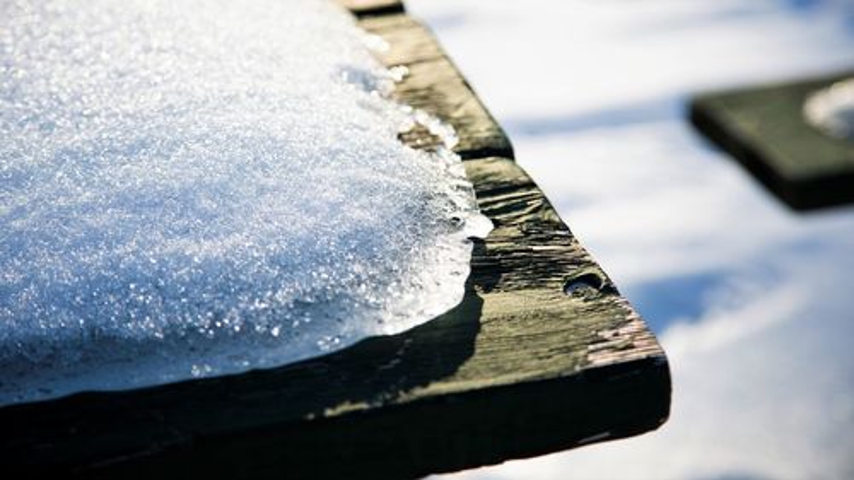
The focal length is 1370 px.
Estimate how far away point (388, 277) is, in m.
0.571
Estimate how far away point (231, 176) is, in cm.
60.5
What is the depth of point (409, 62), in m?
0.760
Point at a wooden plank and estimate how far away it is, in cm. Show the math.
Location: (438, 89)
Opposite edges: (380, 17), (508, 158)
Apparent size = sqrt((508 - 380)**2 + (158 - 17)**2) = 190 px
Physical size ~ 10.0 cm
Distance = focal length * physical size / apparent size = 1370 * 10.0 / 190 = 72.1 cm
